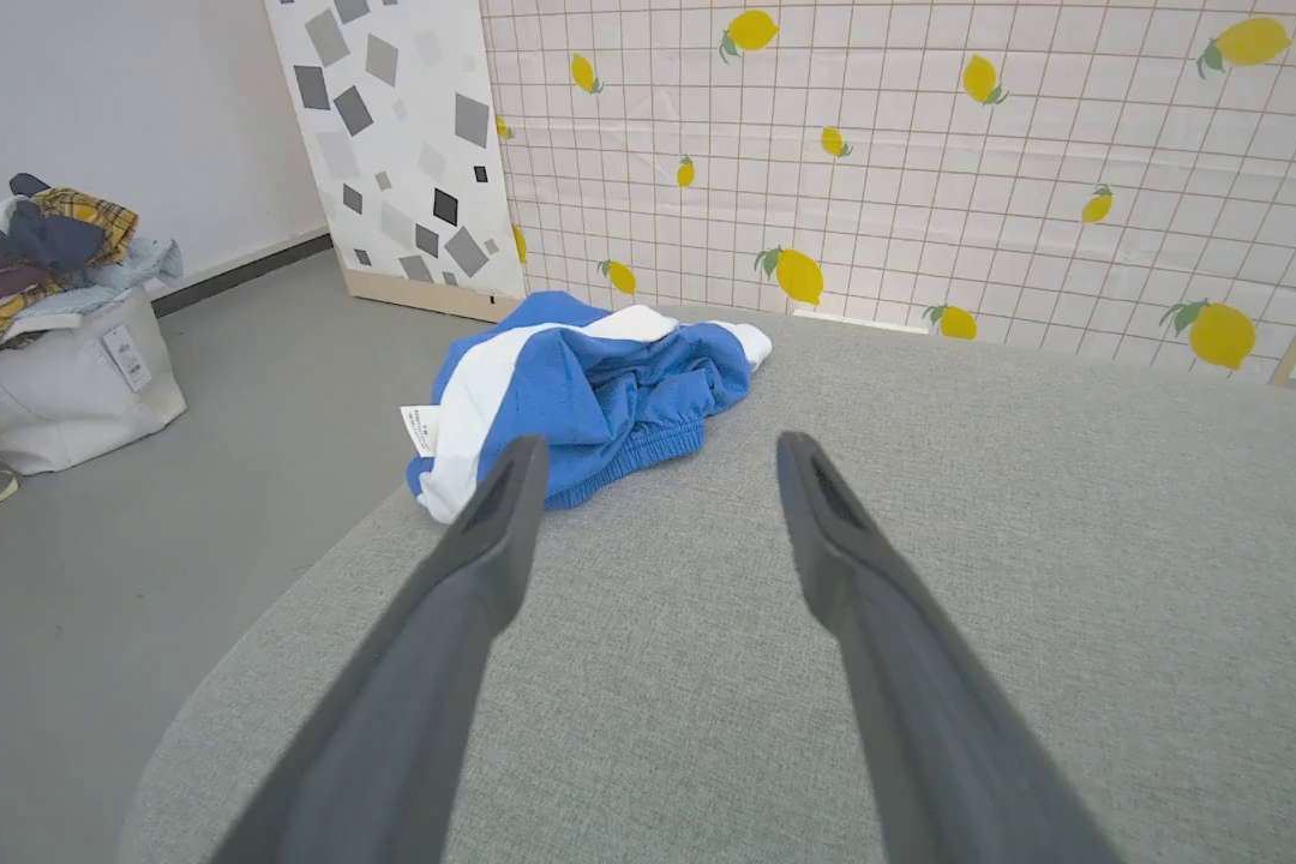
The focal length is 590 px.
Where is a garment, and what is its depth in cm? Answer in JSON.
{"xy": [606, 397], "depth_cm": 34.0}
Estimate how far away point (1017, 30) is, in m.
0.72
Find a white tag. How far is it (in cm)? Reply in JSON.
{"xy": [120, 346], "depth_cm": 98.2}
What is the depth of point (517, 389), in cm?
29.6
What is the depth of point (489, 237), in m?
1.23
